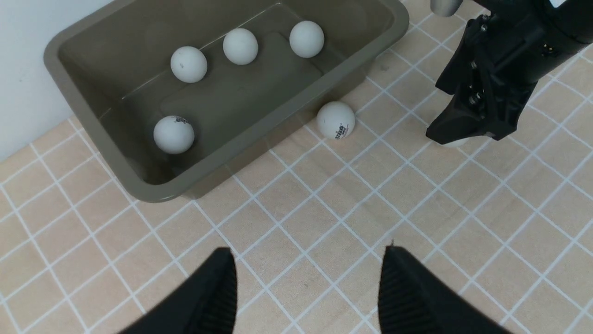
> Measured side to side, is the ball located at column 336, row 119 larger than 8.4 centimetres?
No
